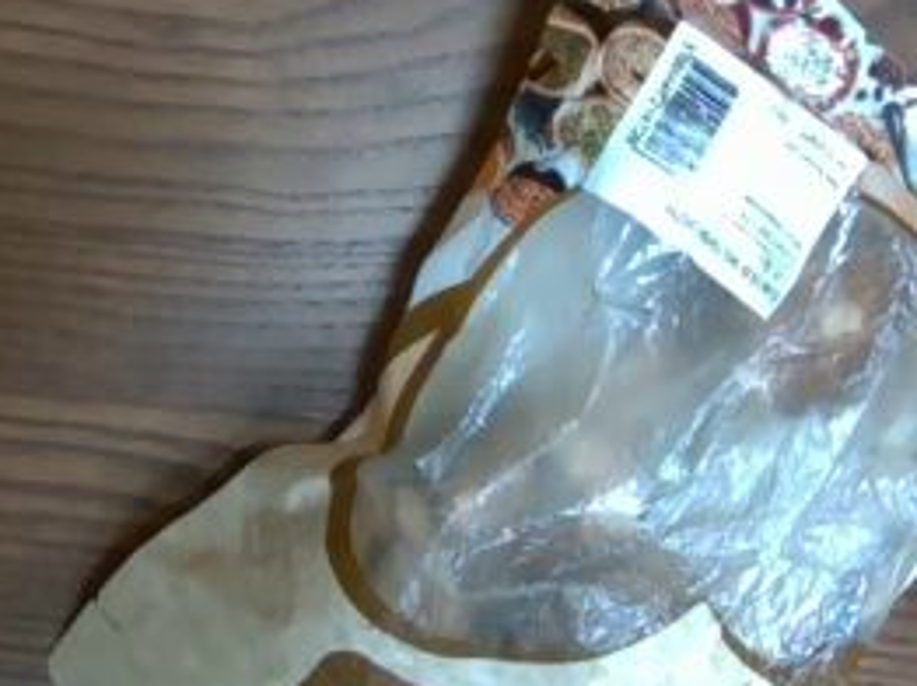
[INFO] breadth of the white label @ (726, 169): 4.4 cm
